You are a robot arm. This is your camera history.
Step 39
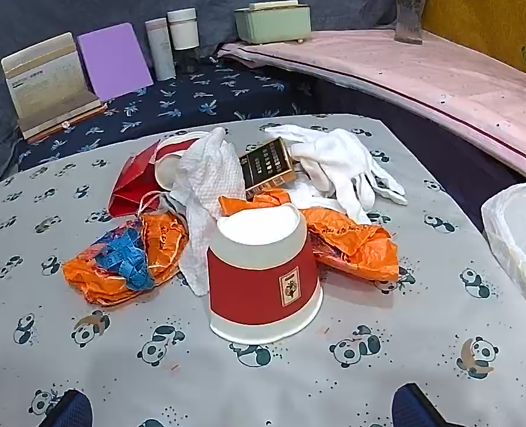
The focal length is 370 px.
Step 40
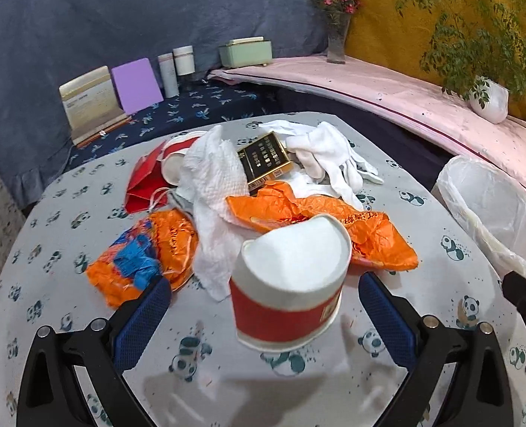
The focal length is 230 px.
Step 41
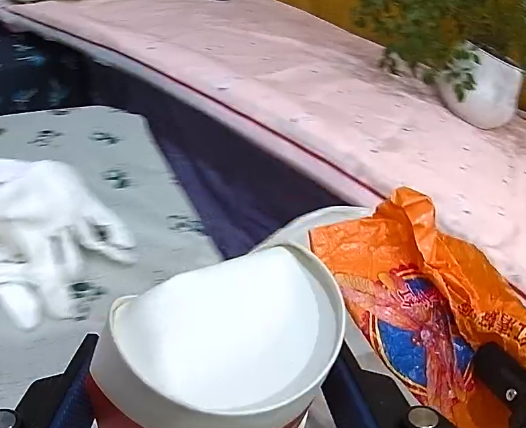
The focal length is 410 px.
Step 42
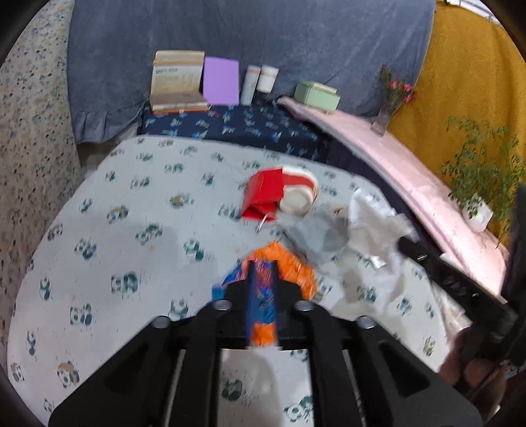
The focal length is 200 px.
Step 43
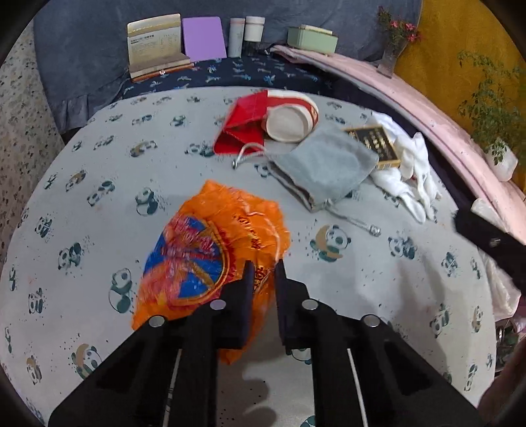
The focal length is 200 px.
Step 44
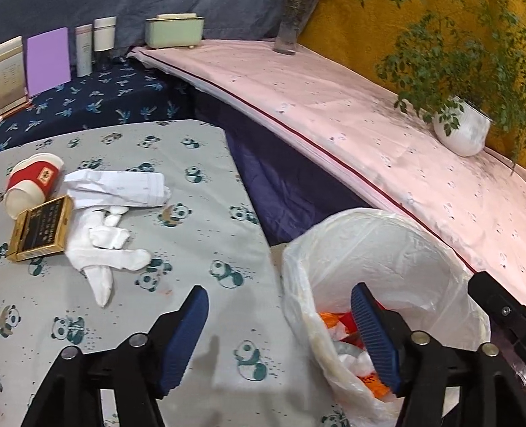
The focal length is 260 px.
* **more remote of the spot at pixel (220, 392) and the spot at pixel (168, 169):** the spot at pixel (168, 169)
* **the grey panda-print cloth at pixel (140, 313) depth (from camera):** 7.1 in
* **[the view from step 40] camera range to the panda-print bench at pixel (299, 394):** 4.4 in
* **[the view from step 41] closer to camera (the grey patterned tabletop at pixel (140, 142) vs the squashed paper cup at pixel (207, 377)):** the squashed paper cup
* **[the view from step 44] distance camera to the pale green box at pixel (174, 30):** 25.6 in
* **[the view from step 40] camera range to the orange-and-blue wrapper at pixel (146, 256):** 6.3 in
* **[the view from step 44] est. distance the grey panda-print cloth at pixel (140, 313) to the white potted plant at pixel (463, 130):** 28.0 in
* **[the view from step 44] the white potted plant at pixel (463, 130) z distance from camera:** 18.5 in
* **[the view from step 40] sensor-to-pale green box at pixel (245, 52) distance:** 28.3 in
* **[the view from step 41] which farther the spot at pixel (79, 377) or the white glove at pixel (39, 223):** the white glove at pixel (39, 223)
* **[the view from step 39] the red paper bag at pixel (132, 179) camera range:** 14.9 in
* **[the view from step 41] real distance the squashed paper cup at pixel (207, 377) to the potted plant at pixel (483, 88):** 28.6 in
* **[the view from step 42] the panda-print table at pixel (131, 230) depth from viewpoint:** 8.8 in
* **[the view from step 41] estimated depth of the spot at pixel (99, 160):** 15.1 in
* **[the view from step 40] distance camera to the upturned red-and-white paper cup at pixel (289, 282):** 3.4 in
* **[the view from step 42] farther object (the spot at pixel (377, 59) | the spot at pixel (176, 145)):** the spot at pixel (377, 59)
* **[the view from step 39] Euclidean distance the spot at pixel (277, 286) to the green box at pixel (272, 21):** 35.8 in
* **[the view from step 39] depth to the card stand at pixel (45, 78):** 31.9 in
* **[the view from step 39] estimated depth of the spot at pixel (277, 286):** 8.5 in
